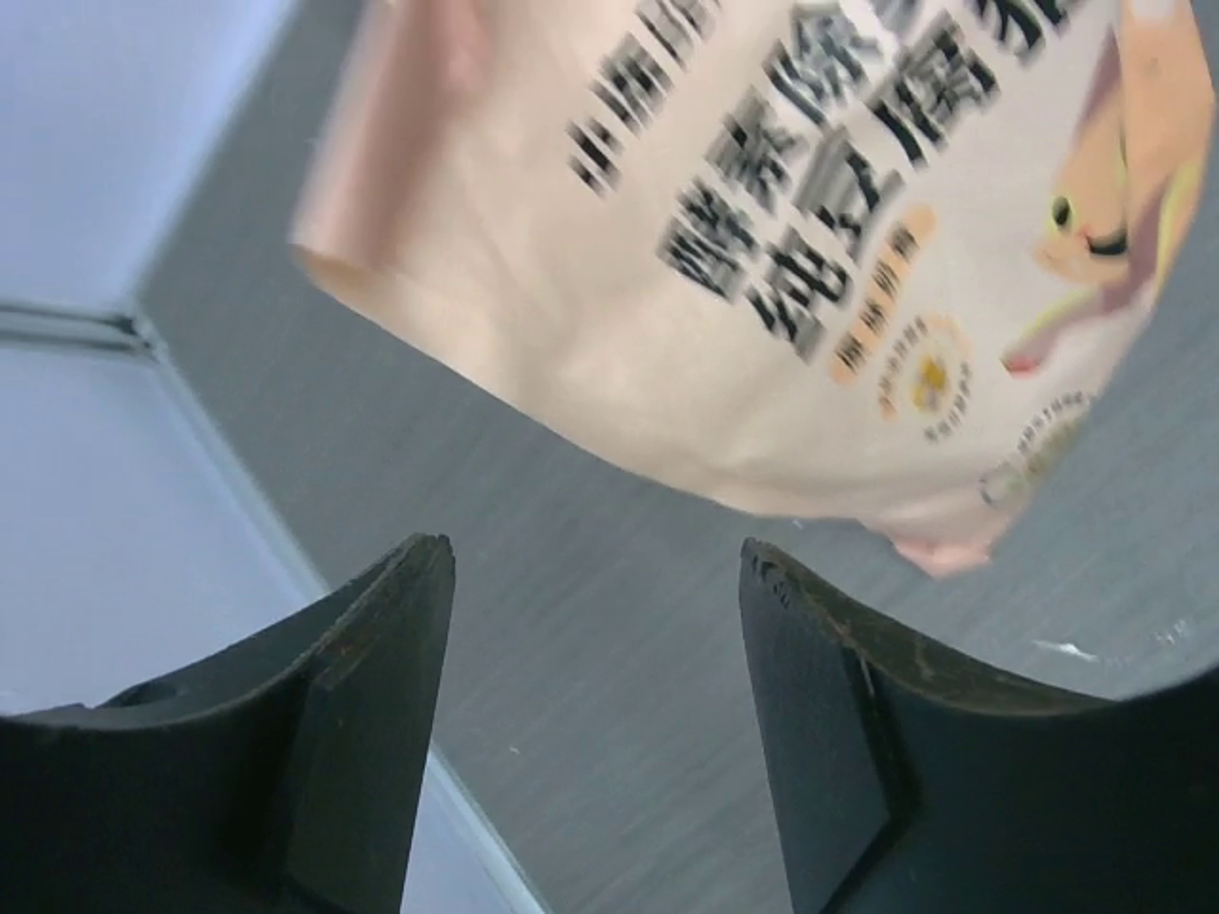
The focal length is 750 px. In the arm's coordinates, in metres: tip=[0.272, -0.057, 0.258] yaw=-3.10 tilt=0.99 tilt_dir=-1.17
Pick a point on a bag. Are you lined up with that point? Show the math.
Bag: pixel (827, 258)
Going straight down, the gripper lands at: (831, 507)
Offset right in the image ≈ 0.032 m
Offset up in the image ≈ 0.074 m
Image right, in the arm's axes = (cos(yaw), sin(yaw)) = (cos(-3.10), sin(-3.10)) = (-0.999, -0.042)
Image up, in the arm's axes = (-sin(yaw), cos(yaw)) = (0.042, -0.999)
Move = offset right × image right + offset up × image up = 0.032 × (-0.999, -0.042) + 0.074 × (0.042, -0.999) = (-0.029, -0.075) m
Target = tip + move = (0.272, -0.057) + (-0.029, -0.075) = (0.243, -0.132) m
Distance to move = √((-0.029)² + (-0.075)²) = 0.080 m
Lined up (within 0.02 m)? 0.080 ≥ 0.02, so no
